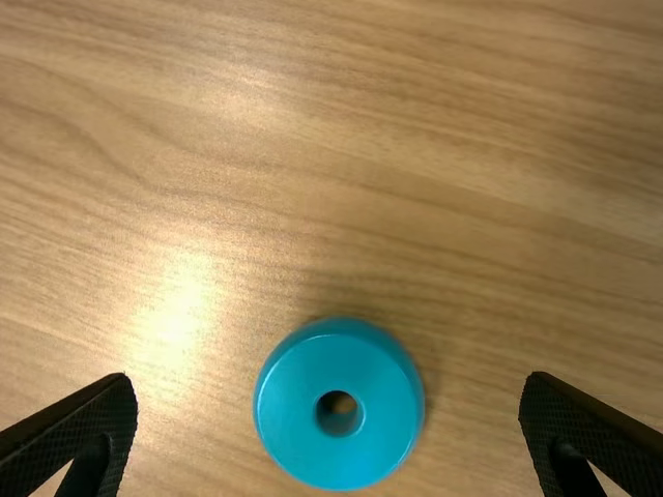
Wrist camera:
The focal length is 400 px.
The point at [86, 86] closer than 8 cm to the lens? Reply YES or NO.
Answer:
NO
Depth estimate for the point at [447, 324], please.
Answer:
Roughly 15.4 cm
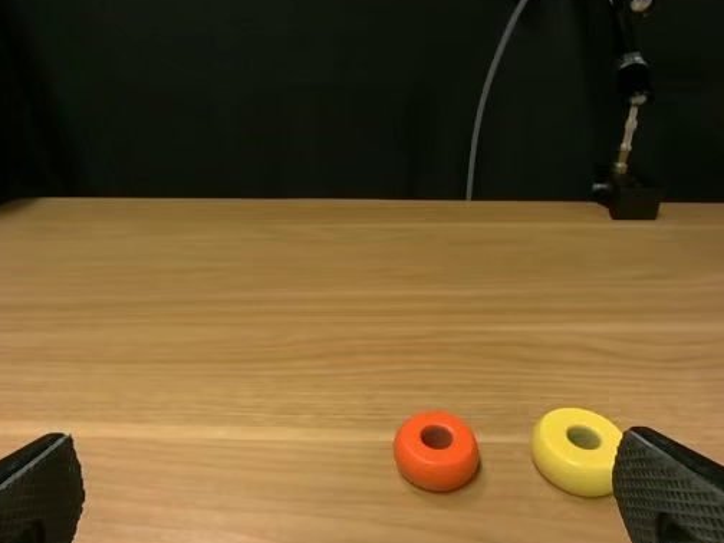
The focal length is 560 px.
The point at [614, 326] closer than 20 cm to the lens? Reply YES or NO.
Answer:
NO
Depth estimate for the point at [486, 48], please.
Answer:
Roughly 62.7 cm
